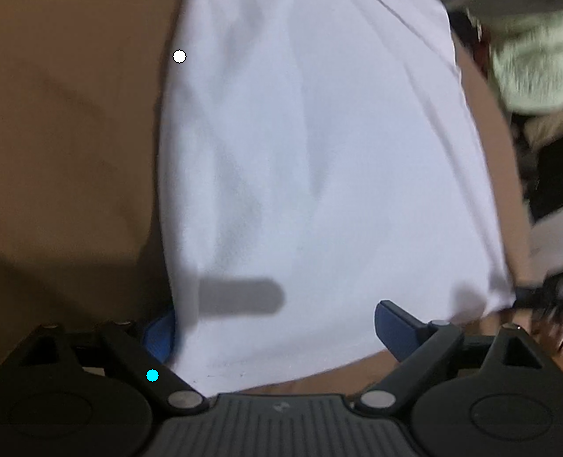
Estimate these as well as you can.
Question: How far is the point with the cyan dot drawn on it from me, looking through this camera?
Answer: 69 mm

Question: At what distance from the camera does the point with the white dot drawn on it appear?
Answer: 155 mm

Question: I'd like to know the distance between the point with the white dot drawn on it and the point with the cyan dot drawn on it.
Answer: 155 mm

